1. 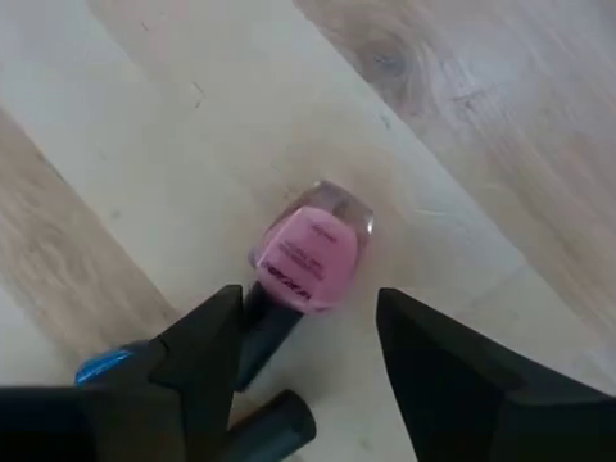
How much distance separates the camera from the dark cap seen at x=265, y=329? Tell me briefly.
11.7 centimeters, roughly.
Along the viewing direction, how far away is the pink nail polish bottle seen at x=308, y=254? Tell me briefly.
10.7 centimeters.
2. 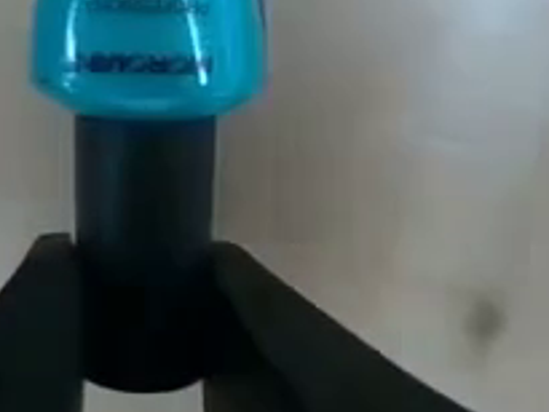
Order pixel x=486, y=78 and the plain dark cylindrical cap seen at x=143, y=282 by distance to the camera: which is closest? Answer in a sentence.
The closer one is the plain dark cylindrical cap seen at x=143, y=282.
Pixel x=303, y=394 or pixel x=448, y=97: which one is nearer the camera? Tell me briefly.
Looks like pixel x=303, y=394.
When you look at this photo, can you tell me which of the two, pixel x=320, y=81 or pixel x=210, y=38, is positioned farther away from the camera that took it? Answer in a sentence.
Pixel x=320, y=81 is further away.
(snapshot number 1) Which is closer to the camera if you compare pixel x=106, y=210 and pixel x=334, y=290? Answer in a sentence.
The closer one is pixel x=334, y=290.
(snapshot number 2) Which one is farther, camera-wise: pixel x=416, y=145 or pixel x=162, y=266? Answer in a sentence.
Pixel x=416, y=145 is further away.
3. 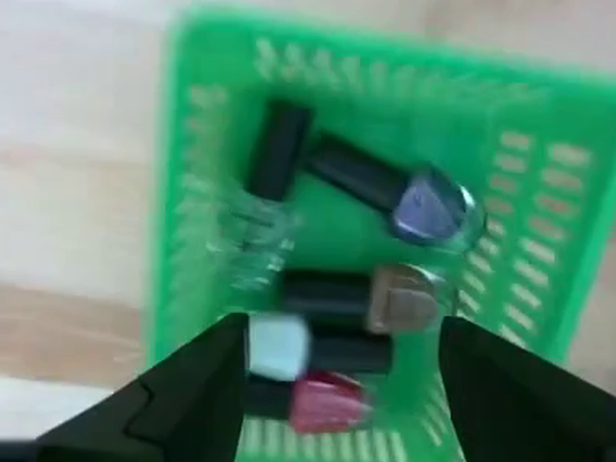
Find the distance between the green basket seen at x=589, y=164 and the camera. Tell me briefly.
About 13.7 centimeters from the camera.
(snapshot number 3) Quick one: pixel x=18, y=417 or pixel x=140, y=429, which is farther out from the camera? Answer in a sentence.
That would be pixel x=18, y=417.
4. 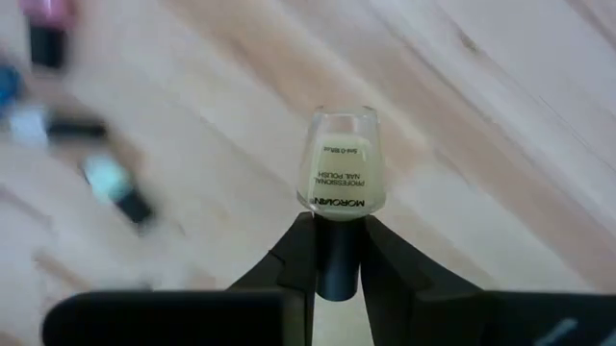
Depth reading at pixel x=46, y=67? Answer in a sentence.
Its depth is about 19.6 centimeters.
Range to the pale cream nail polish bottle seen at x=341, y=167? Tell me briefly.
Approximately 8.5 centimeters.
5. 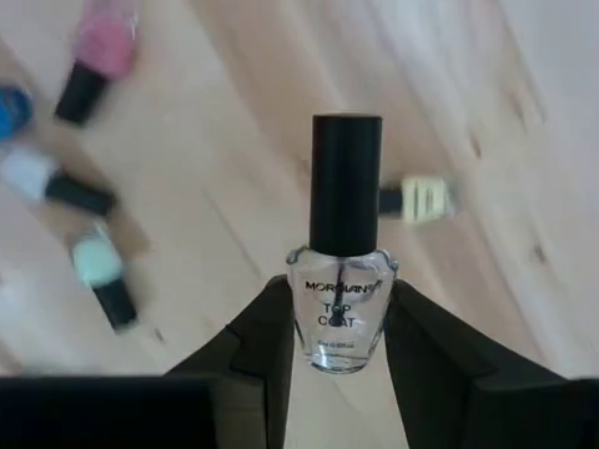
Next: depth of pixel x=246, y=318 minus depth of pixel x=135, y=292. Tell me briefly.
-16.0 centimeters, approximately.
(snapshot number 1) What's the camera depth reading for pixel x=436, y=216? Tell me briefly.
Around 11.7 centimeters.
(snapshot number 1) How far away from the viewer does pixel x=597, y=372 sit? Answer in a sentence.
I'd estimate 11.6 centimeters.
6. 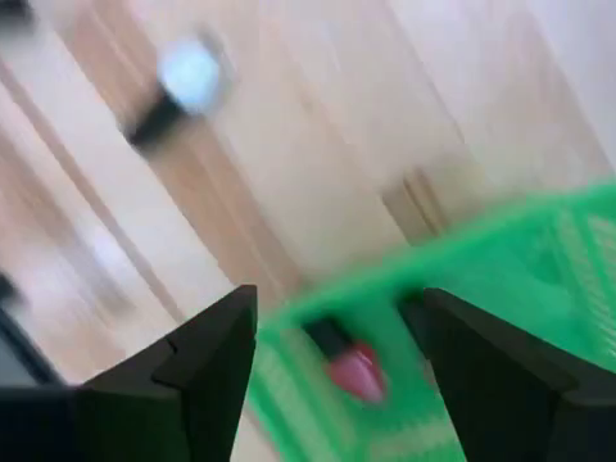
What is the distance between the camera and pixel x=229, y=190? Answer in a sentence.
It's roughly 20.9 centimeters from the lens.
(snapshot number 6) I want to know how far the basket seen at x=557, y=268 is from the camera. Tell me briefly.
19.0 centimeters or so.
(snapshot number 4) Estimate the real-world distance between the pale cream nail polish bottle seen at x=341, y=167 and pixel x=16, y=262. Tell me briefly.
Close to 29.2 centimeters.
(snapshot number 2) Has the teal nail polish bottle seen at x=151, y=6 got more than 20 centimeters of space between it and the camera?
No
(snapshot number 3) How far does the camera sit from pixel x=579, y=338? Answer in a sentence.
I'd say 20.9 centimeters.
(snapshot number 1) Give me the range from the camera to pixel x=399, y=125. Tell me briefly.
Around 11.6 centimeters.
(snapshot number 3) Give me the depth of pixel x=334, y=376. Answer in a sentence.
The camera is 18.2 centimeters from pixel x=334, y=376.
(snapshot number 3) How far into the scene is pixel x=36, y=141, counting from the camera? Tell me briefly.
Depth: 17.0 centimeters.
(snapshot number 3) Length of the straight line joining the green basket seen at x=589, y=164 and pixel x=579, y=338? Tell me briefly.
Estimated: 10.1 centimeters.
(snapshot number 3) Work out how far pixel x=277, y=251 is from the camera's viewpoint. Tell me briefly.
Depth: 17.8 centimeters.
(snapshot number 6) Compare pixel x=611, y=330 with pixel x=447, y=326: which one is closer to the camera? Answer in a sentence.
Pixel x=447, y=326 is in front.
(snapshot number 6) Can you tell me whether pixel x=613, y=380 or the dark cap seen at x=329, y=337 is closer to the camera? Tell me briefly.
Pixel x=613, y=380, it seems.
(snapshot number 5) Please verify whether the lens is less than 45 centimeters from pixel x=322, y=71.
Yes
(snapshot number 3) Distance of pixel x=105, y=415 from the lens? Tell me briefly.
Estimated at 6.4 centimeters.
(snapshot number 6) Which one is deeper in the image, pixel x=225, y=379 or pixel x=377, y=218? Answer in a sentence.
It would be pixel x=377, y=218.
